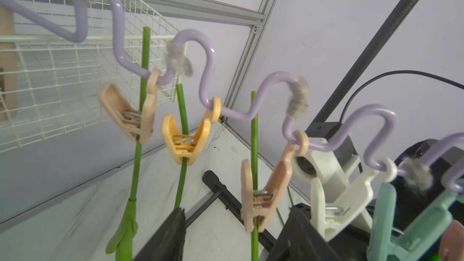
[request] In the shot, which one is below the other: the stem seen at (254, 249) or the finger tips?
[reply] the stem seen at (254, 249)
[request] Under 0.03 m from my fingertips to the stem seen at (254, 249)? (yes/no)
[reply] no
